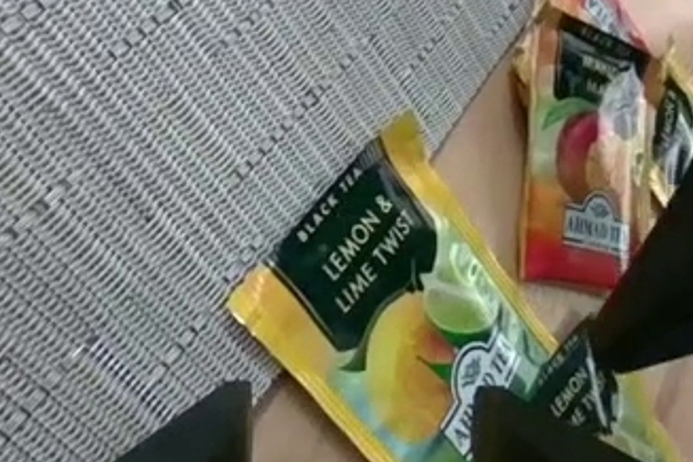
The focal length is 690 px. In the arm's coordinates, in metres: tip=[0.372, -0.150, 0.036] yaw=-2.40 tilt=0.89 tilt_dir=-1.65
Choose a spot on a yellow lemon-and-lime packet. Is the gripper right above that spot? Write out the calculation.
Yellow lemon-and-lime packet: pixel (397, 316)
Spot straight below the gripper: (272, 424)
Offset right in the picture ≈ 0.029 m
Offset up in the picture ≈ 0.023 m
Picture right, in the arm's axes = (cos(yaw), sin(yaw)) = (cos(-2.40), sin(-2.40)) = (-0.737, -0.675)
Picture up, in the arm's axes = (-sin(yaw), cos(yaw)) = (0.675, -0.737)
Move = offset right × picture right + offset up × picture up = 0.029 × (-0.737, -0.675) + 0.023 × (0.675, -0.737) = (-0.006, -0.037) m
Target = tip + move = (0.372, -0.150) + (-0.006, -0.037) = (0.366, -0.187) m
Length of the move = √((-0.006)² + (-0.037)²) = 0.037 m
Lined up (within 0.02 m)? 0.037 ≥ 0.02, so no
